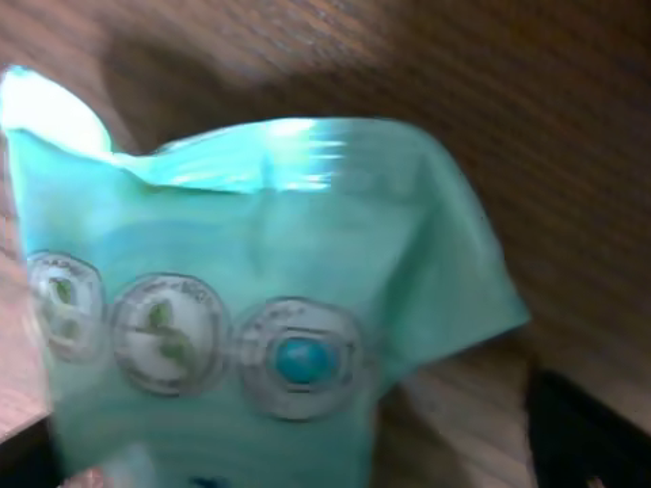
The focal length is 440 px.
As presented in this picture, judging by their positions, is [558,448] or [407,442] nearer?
[558,448]

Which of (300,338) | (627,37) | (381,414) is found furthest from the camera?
(381,414)

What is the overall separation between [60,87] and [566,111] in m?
0.10

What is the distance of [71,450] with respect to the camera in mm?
62

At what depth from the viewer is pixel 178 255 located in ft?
0.20

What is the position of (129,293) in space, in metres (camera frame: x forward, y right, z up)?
(0.059, -0.027, -0.007)

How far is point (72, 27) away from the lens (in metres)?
0.08

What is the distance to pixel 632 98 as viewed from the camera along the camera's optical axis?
0.279 ft

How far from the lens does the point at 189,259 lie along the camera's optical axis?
0.204 feet

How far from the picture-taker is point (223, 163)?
7.5cm

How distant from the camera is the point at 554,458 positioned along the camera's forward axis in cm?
8.4

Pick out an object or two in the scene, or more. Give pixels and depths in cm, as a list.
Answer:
- teal pouch [242, 312]: 6.0 cm

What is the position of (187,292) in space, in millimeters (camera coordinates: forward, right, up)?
(60, -19, -7)

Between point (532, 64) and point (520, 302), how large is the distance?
0.157 feet

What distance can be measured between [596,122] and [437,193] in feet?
0.12

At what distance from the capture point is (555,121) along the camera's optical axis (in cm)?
8.6

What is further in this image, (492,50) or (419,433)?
(419,433)

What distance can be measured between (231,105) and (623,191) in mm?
80
